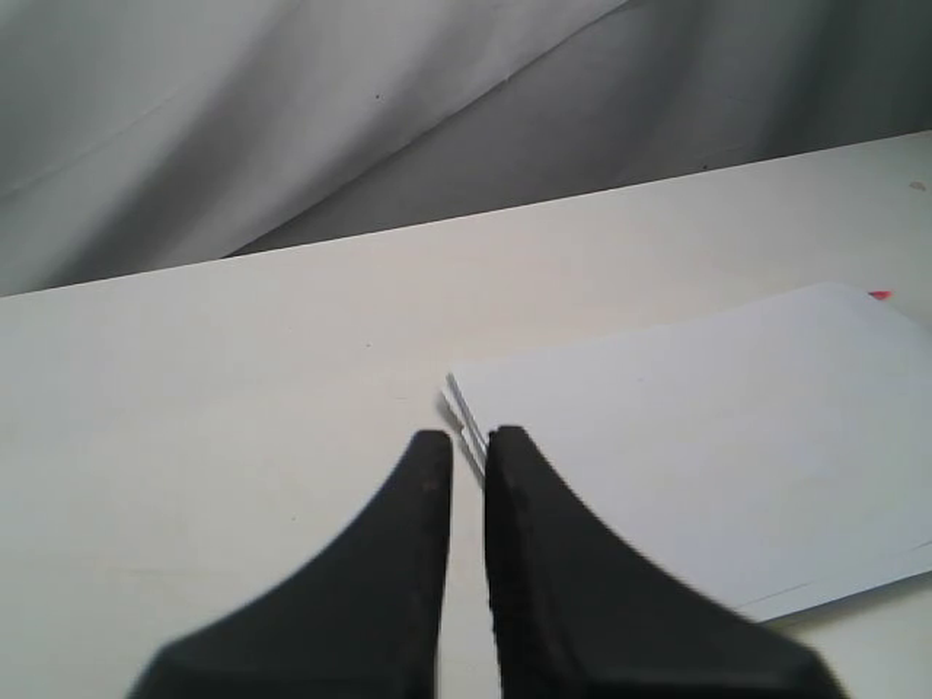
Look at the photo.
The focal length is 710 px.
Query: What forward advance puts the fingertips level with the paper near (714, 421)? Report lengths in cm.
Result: 27.3 cm
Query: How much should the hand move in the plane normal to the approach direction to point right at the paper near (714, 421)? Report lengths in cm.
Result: right by 14.5 cm, then down by 13.4 cm
